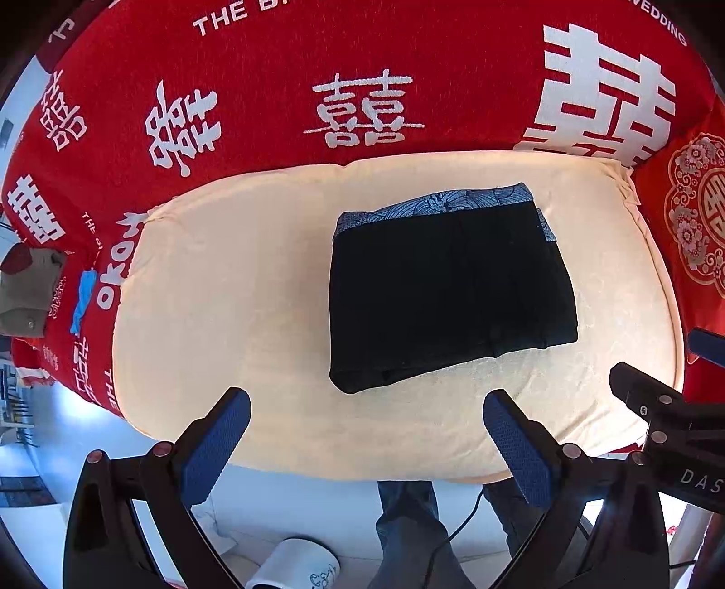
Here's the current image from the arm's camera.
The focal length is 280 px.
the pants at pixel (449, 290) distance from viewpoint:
28.1cm
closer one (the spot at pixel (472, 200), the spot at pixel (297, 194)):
The spot at pixel (472, 200)
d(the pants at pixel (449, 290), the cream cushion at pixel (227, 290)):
34.6cm
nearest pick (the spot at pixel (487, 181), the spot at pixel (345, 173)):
The spot at pixel (487, 181)
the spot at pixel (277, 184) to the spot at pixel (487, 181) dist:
37.5cm
